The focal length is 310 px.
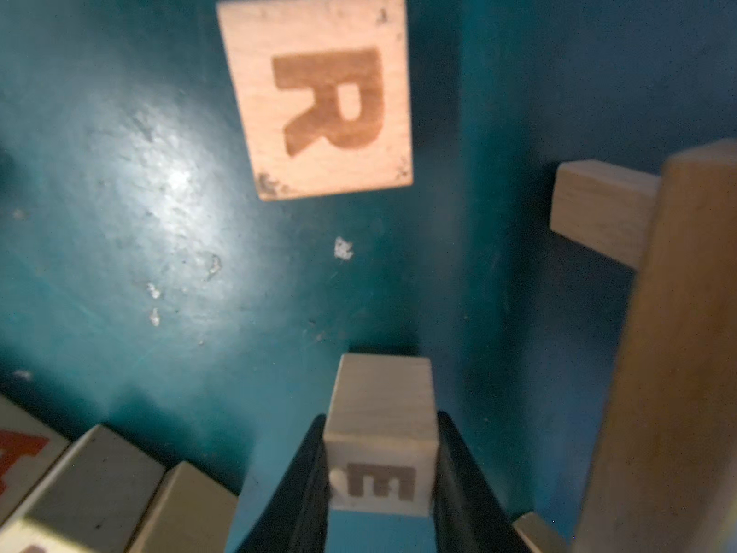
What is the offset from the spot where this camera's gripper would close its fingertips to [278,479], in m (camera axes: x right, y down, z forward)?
(-0.043, 0.029, 0.034)

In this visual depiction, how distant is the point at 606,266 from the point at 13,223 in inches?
7.12

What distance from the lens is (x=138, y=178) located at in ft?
0.275

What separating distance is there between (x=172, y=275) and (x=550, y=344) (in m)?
0.131

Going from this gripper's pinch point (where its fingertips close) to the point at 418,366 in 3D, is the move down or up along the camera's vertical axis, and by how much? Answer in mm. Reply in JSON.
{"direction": "up", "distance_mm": 22}

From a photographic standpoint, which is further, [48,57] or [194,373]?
[194,373]

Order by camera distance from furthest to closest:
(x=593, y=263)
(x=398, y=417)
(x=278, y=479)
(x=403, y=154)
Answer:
(x=278, y=479) → (x=593, y=263) → (x=398, y=417) → (x=403, y=154)

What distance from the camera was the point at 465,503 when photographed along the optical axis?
0.218 ft

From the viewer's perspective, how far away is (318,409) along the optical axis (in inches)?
4.67

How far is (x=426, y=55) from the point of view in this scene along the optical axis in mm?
78

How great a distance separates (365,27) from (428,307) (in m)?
0.076

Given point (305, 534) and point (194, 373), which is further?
point (194, 373)

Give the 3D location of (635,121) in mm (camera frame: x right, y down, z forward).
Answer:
(78, -42, 88)

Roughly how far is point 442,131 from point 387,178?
0.117ft

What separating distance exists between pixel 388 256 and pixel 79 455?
0.375 ft

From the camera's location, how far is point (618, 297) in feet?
0.362

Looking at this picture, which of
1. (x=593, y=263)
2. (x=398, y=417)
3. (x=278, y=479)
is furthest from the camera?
(x=278, y=479)

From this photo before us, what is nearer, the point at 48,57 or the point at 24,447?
the point at 48,57

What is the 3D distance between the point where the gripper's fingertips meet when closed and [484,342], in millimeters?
48

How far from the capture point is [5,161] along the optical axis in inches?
3.15

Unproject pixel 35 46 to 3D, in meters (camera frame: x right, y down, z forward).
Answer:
(-0.078, -0.050, 0.071)

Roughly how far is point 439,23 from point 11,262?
0.133m

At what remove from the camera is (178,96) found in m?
0.077

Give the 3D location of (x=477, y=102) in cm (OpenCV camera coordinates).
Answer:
(3.0, -4.4, 8.3)

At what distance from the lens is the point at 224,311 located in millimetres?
101

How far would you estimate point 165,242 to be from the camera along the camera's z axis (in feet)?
0.298

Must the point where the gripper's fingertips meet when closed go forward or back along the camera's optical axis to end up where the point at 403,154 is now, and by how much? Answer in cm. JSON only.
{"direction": "back", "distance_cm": 3.7}
